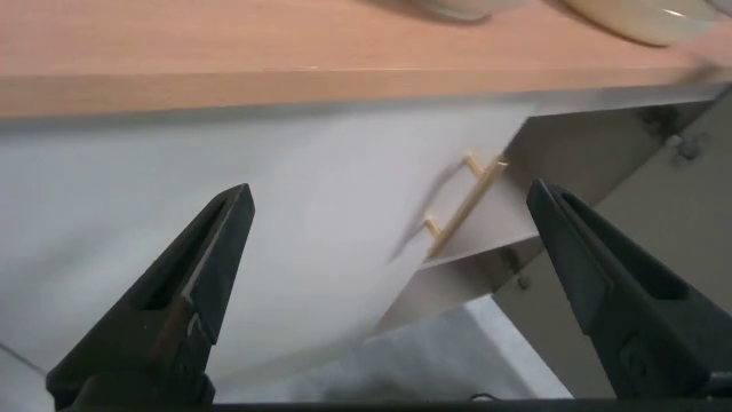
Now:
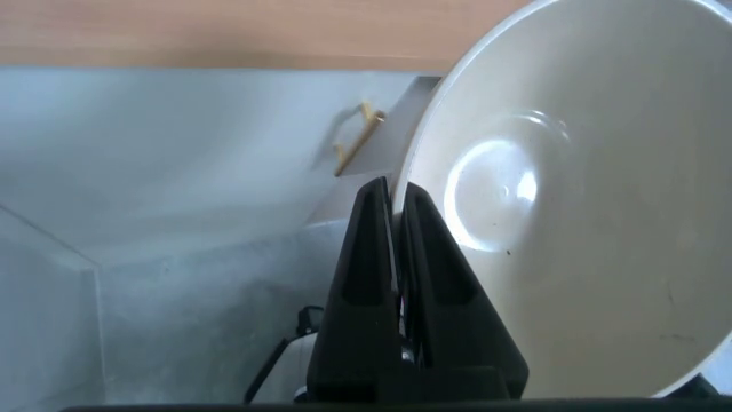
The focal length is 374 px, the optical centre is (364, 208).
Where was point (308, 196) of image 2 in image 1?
[381, 295]
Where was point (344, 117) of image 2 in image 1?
[444, 179]
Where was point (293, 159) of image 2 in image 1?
[379, 245]
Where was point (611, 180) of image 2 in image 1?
out of view
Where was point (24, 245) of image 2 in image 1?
out of view
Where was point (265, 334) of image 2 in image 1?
out of view
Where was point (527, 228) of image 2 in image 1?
out of view
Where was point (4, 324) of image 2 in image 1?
out of view
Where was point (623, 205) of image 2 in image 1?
out of view
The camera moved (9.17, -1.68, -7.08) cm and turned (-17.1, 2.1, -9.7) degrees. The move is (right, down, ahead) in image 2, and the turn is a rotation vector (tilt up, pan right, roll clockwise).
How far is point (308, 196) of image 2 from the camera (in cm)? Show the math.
Same point in image 1: (381, 295)
Lens distortion: small
Without the rotation = (381, 295) rotated by (17.1, -2.1, 9.7) degrees = (362, 183)
Disparity in x = 362 − 308 = 54 px
Pixels from centre = 362 − 364 = -2 px
Depth = (focal length × move right − pixels from centre × move ahead) ÷ disparity = (374 × 9.17 − (-2) × (-7.08)) ÷ 54 = (3429.58 − 14.16) ÷ 54 = 3415.42 ÷ 54 = 63.2 cm
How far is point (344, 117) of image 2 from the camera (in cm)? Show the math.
Same point in image 1: (444, 179)
Lens distortion: small
Without the rotation = (444, 179) rotated by (17.1, -2.1, 9.7) degrees = (448, 76)
Disparity in x = 448 − 344 = 104 px
Pixels from centre = 448 − 364 = 84 px
Depth = (focal length × move right − pixels from centre × move ahead) ÷ disparity = (374 × 9.17 − 84 × (-7.08)) ÷ 104 = (3429.58 − (-594.72)) ÷ 104 = 4024.3 ÷ 104 = 38.7 cm
